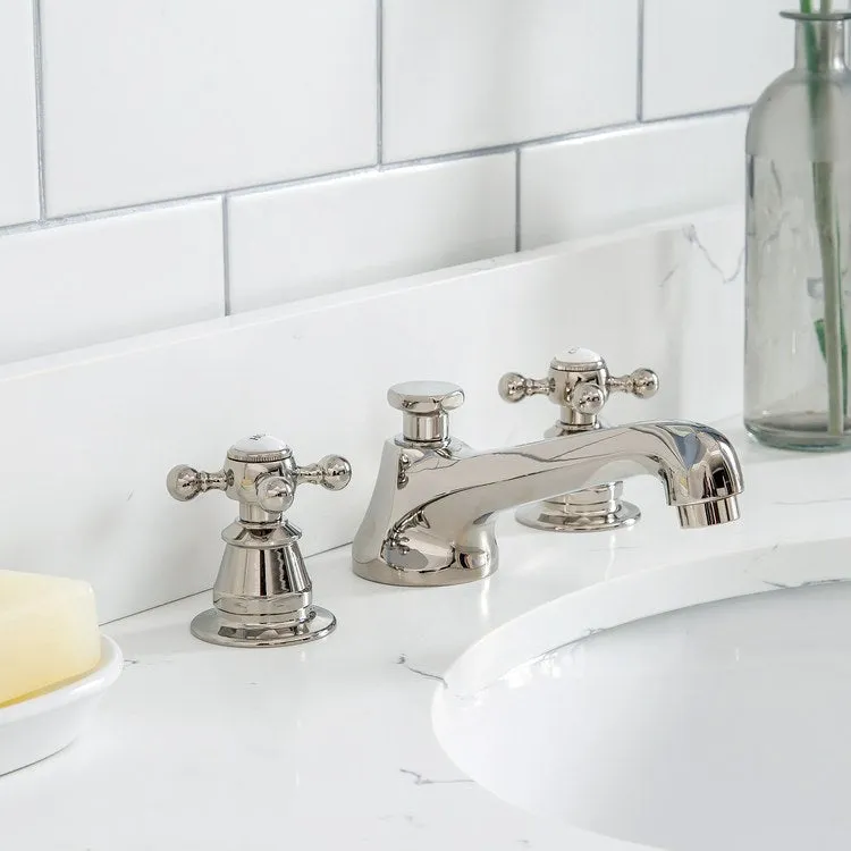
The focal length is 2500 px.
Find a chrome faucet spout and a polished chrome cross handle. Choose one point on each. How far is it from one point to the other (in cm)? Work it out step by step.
Chrome faucet spout: pixel (485, 485), depth ≈ 108.1 cm
Polished chrome cross handle: pixel (259, 478), depth ≈ 101.7 cm
Gap across the image ≈ 9.4 cm
Depth gap = 108.1 - 101.7 = 6.4 cm
Straight-line distance = sqrt(gap across the image^2 + depth gap^2) = sqrt(9.4^2 + 6.4^2) = 11.4 cm
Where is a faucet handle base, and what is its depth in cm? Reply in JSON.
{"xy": [262, 628], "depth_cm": 102.8}
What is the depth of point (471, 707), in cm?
101.3
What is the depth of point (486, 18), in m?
1.241
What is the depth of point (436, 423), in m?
1.092
